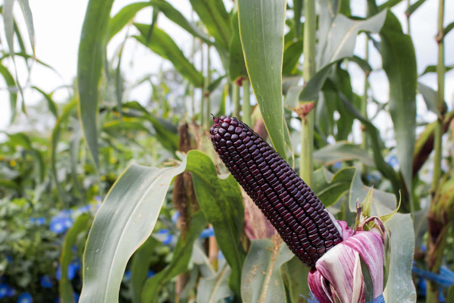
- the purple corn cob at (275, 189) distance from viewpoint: 31.1cm
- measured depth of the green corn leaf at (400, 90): 49.4cm
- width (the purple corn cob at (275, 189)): 4.5cm
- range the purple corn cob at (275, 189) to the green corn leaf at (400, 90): 30.0cm
